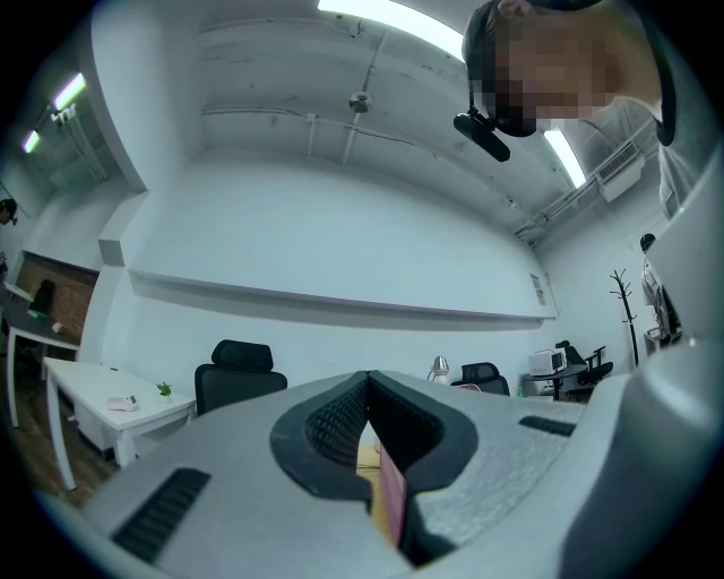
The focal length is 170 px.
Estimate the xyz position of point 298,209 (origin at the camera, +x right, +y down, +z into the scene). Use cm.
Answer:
(-54.9, -66.2, 131.3)

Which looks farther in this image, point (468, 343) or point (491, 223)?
point (491, 223)

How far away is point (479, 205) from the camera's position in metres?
2.230

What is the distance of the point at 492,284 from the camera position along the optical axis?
1.760 metres

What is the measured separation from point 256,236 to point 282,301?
522mm

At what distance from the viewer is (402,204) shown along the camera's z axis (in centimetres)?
174.5

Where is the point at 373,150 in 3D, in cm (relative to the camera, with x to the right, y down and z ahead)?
(12.0, -157.9, 165.0)

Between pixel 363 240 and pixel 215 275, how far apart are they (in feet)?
3.722

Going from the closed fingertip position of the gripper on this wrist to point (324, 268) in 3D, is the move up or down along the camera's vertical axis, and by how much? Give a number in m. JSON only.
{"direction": "up", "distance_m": 0.193}

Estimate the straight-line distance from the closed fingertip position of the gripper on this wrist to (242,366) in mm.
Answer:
1112

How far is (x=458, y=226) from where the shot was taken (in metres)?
1.949

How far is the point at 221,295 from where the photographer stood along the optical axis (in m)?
1.027

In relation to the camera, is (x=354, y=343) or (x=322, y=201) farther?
(x=322, y=201)

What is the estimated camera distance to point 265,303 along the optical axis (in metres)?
1.114

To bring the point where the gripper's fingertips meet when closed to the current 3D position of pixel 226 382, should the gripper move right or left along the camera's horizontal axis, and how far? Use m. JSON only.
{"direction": "left", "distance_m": 0.788}

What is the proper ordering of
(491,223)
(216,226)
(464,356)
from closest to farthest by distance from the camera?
(216,226)
(464,356)
(491,223)

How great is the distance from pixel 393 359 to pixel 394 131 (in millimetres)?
2354

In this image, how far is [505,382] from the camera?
1135mm

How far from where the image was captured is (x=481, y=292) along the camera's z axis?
163.1 cm

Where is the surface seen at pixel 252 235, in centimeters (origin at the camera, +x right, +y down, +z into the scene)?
(-82.1, -39.1, 111.2)

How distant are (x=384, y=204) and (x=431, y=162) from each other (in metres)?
0.918

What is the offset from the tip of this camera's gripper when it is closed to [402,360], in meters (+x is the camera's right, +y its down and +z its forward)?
(0.294, 0.508, 1.146)

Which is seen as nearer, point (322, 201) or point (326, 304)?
point (326, 304)

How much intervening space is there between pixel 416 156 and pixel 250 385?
8.631 ft

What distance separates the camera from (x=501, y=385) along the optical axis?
1127mm

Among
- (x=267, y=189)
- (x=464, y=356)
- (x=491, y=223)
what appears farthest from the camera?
(x=491, y=223)

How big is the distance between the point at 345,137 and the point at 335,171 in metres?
0.402
